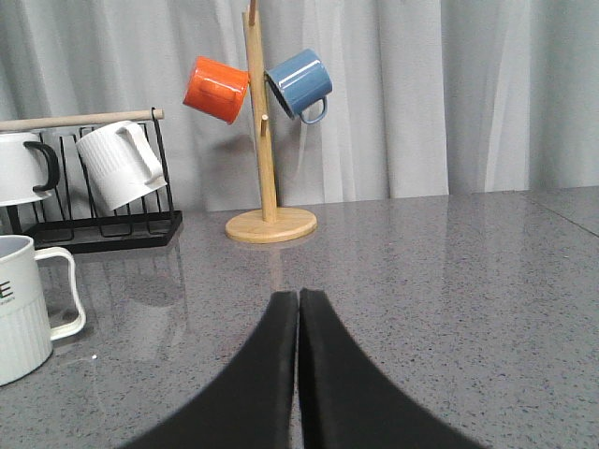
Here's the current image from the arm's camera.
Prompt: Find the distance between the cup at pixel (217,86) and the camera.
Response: ~0.582 meters.

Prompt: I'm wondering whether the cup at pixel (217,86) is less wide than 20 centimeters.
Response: Yep.

